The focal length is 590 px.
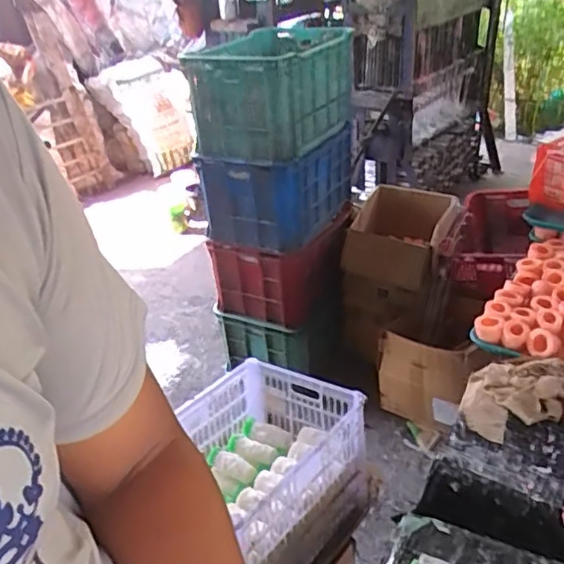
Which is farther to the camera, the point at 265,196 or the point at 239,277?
the point at 239,277

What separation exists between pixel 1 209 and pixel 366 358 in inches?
67.59

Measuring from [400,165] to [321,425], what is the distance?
1663 mm

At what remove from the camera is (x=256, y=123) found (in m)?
1.501

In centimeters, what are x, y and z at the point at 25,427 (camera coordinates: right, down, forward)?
(-11.4, 6.5, 26.1)

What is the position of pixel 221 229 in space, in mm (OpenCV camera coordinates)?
(-181, -158, 1768)

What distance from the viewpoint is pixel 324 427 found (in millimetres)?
1175

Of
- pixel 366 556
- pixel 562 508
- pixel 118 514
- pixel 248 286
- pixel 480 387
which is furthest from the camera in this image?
pixel 248 286

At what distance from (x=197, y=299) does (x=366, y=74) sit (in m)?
1.171

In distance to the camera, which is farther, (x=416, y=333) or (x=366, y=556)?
(x=416, y=333)

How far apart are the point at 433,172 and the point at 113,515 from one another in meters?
2.599

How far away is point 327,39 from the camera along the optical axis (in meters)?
1.660

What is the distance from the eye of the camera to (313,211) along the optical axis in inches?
68.14

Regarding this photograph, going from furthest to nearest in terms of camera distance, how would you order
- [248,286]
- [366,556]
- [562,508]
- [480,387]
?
[248,286] → [366,556] → [480,387] → [562,508]

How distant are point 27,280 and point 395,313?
5.601 ft

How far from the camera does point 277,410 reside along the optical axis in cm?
124.1

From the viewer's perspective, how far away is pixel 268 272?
1769 millimetres

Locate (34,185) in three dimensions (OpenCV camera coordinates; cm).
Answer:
(-11.2, -4.4, 26.7)

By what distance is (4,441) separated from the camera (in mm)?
248

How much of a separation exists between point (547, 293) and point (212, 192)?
3.188 feet

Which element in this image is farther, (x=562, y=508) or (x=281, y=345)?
(x=281, y=345)

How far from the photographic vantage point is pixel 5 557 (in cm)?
24.8

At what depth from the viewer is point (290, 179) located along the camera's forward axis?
65.56 inches
